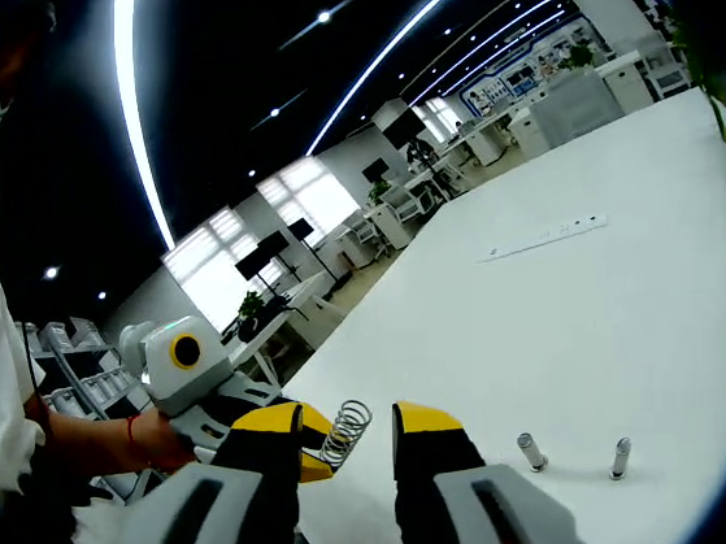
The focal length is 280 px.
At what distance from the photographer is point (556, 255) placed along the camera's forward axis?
372 mm

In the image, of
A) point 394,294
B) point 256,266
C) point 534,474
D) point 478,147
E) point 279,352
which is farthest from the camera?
point 478,147

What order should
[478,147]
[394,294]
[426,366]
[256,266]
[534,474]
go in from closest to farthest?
[534,474]
[426,366]
[394,294]
[256,266]
[478,147]

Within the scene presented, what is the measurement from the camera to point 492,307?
403 millimetres

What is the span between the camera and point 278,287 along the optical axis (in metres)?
4.685

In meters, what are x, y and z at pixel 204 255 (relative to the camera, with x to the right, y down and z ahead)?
(-2.716, -0.304, 4.154)

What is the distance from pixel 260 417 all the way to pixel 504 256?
0.529m

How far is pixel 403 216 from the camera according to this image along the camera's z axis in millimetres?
3834

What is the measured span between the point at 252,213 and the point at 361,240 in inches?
82.12

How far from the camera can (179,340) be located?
0.169m

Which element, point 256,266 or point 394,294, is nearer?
point 394,294

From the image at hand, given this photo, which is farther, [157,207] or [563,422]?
[157,207]

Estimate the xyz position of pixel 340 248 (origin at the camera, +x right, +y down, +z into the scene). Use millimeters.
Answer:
(-428, -456, 5328)

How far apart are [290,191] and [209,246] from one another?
192.3cm

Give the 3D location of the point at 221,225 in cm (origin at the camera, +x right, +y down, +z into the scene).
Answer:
(-252.7, -85.4, 440.8)

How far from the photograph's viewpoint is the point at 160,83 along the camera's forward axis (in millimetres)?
1601

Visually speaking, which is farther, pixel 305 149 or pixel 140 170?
pixel 305 149

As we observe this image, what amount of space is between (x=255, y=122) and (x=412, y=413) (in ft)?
14.248

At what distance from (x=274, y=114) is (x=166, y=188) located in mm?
1877

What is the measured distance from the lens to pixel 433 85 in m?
5.314

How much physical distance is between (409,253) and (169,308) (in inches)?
169.71

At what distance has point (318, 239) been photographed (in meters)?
5.239

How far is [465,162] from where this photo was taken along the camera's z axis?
19.360ft
